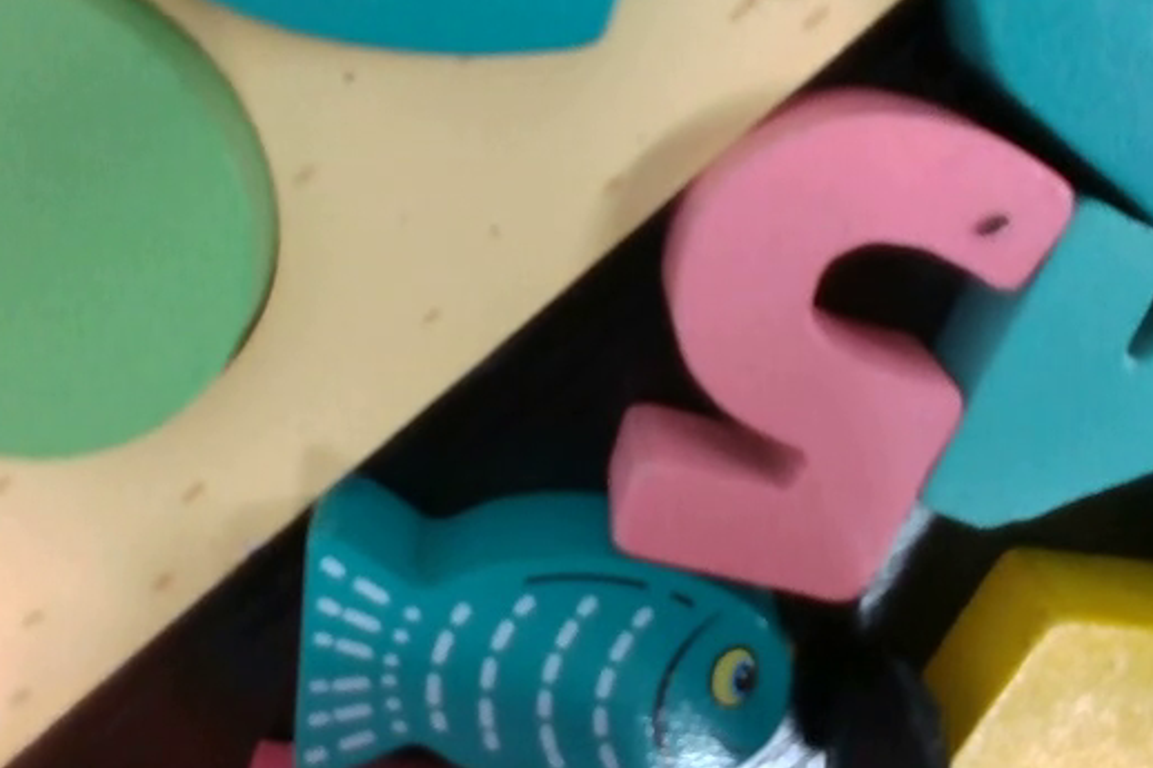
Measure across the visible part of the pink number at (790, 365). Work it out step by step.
Physical size ≈ 3.9 cm
Edge pixels: (681, 566), (931, 107)
Apparent size = √((931 − 681)² + (566 − 107)²) = 523 px
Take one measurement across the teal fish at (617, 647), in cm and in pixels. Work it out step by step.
Physical size ≈ 3.8 cm
Edge pixels: (302, 624), (790, 661)
Apparent size = √((790 − 302)² + (661 − 624)²) = 489 px
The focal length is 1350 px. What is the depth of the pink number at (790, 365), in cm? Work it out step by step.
Depth = focal length × physical size / apparent size = 1350 × 3.9 / 523 = 10.1 cm
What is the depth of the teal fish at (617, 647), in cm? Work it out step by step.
Depth = focal length × physical size / apparent size = 1350 × 3.8 / 489 = 10.5 cm
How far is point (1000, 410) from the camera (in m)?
0.101
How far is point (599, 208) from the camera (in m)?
0.098
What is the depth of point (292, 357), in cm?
10.1
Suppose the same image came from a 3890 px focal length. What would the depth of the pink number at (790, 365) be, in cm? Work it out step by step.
Depth = focal length × physical size / apparent size = 3890 × 3.9 / 523 = 29.0 cm
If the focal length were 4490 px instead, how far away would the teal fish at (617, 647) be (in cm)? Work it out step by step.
Depth = focal length × physical size / apparent size = 4490 × 3.8 / 489 = 34.9 cm
